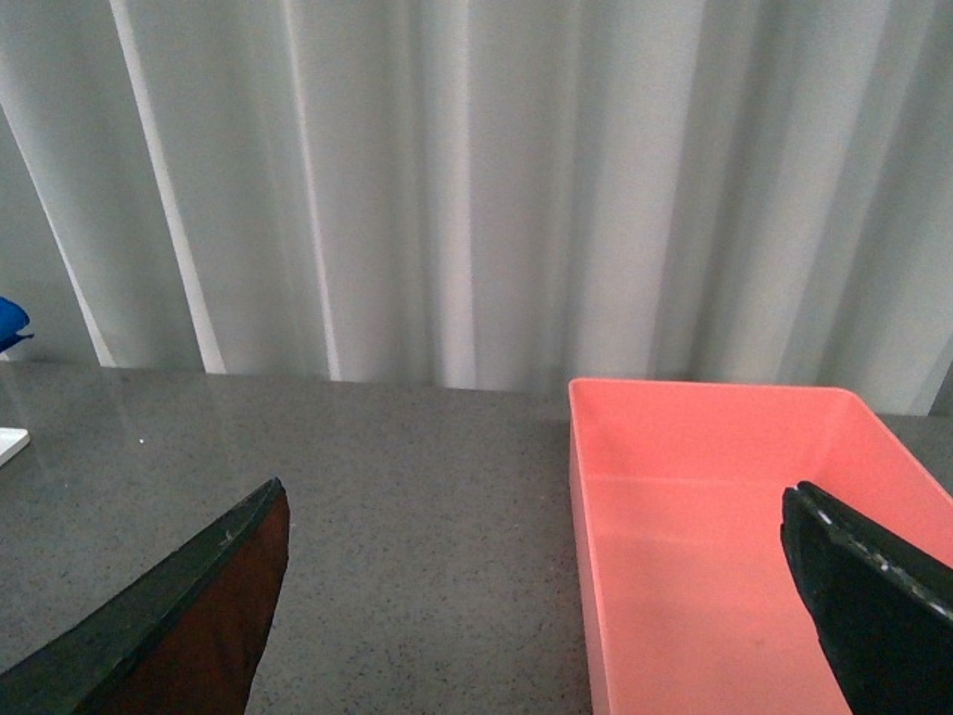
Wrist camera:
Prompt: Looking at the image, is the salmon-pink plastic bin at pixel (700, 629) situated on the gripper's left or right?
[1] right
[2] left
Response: 1

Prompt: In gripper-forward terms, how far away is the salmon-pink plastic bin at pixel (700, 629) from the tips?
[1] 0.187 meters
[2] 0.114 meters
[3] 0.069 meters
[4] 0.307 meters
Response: 1

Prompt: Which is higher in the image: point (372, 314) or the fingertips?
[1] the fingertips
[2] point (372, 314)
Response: 2

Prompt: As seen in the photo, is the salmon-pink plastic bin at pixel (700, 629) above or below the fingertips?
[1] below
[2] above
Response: 1

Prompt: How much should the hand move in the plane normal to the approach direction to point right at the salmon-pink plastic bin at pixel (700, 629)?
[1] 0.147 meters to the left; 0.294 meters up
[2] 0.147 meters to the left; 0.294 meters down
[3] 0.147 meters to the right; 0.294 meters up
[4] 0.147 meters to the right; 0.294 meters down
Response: 4

